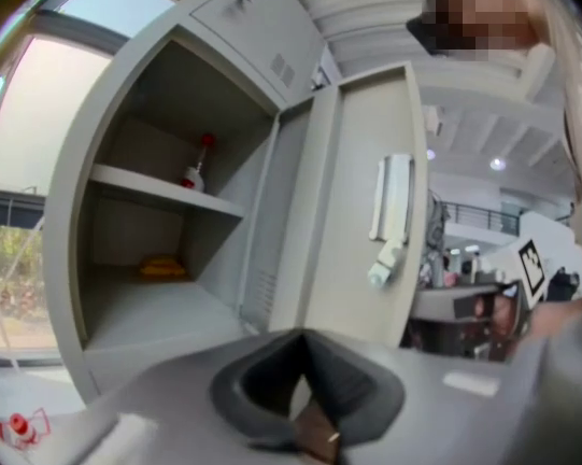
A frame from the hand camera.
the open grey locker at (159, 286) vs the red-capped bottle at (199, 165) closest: open grey locker
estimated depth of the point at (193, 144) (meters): 0.48
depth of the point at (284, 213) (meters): 0.27
